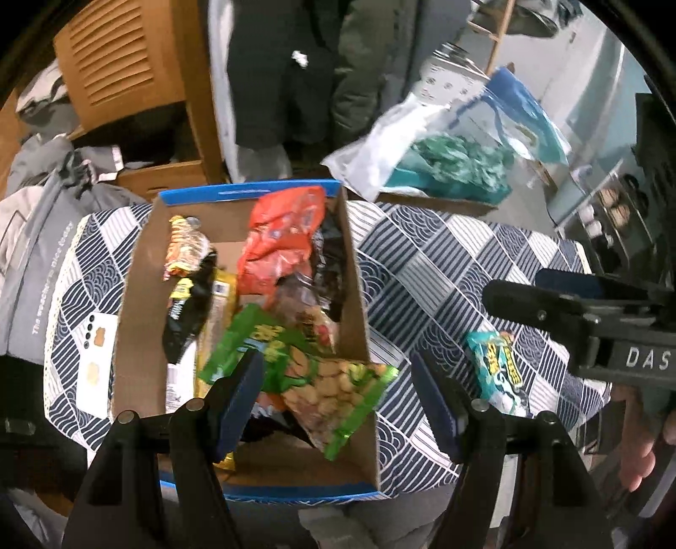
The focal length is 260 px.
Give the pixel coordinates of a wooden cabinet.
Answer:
[126, 62]

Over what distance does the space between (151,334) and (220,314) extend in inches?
3.42

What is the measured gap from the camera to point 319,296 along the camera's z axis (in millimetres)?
279

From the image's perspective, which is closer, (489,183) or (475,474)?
(475,474)

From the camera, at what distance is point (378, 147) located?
43.5cm

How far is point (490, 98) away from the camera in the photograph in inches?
13.13

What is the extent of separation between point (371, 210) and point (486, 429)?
13.59 inches

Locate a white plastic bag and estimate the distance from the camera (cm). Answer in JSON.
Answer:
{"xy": [380, 151], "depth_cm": 43.8}

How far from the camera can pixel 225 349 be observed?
179mm

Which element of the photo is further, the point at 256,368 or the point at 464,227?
the point at 464,227

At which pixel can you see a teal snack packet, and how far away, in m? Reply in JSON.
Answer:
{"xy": [498, 371], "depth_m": 0.293}

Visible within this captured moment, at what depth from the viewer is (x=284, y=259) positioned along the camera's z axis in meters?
0.285

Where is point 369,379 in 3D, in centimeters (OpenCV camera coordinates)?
(2.3, 6.6, 17.3)

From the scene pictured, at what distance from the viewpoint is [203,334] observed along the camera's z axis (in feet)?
0.751

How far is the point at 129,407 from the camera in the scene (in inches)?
6.35

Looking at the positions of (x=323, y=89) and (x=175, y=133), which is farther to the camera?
(x=175, y=133)

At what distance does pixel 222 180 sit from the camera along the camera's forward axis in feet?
2.450

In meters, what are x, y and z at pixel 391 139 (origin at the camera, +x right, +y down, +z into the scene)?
(0.107, -0.280, 0.434)

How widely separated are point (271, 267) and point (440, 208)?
0.435 m

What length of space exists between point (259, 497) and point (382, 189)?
1.669 ft
